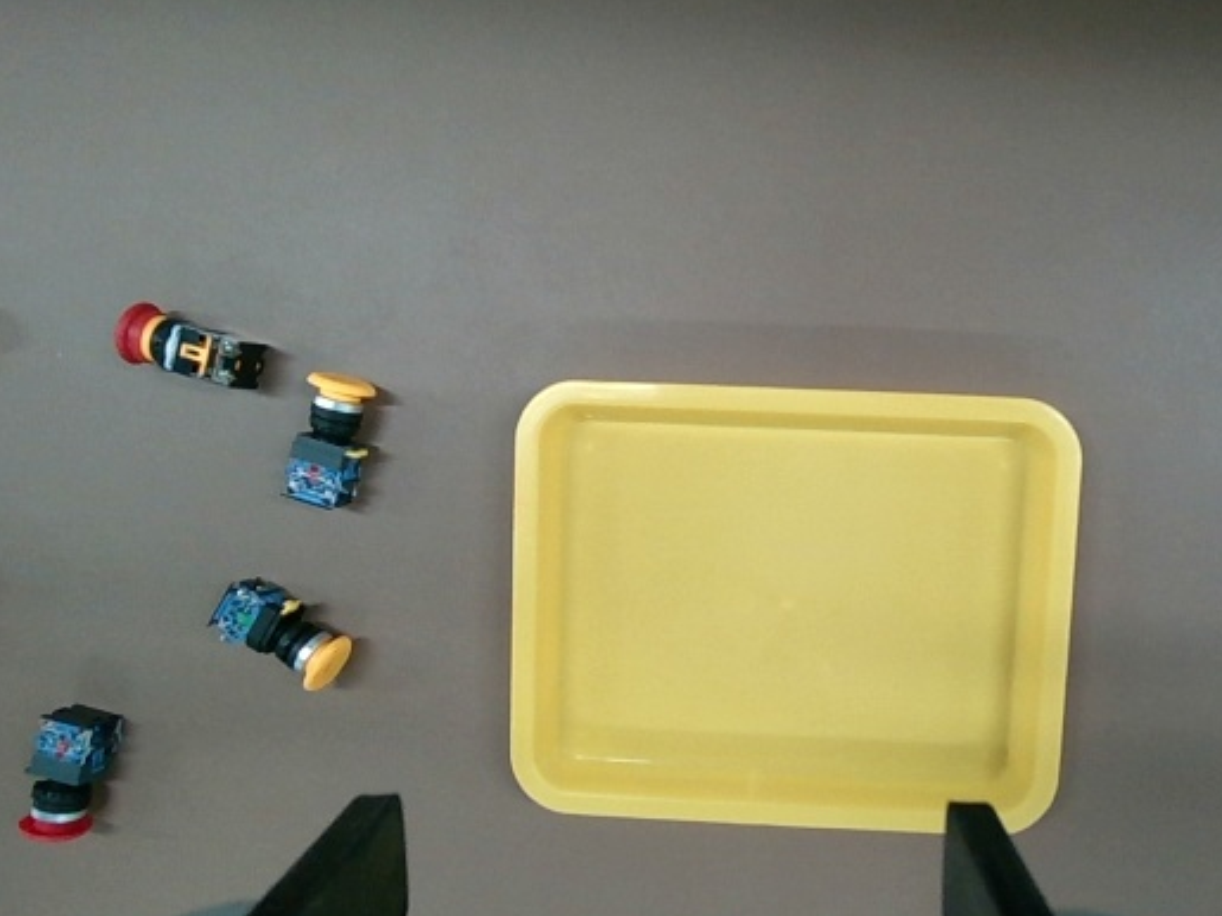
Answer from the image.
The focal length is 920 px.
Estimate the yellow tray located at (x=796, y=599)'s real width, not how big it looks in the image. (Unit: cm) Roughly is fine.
approximately 33cm
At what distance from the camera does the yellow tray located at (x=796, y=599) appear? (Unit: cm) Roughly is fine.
approximately 57cm
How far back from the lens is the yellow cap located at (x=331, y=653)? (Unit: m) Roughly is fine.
approximately 0.56m
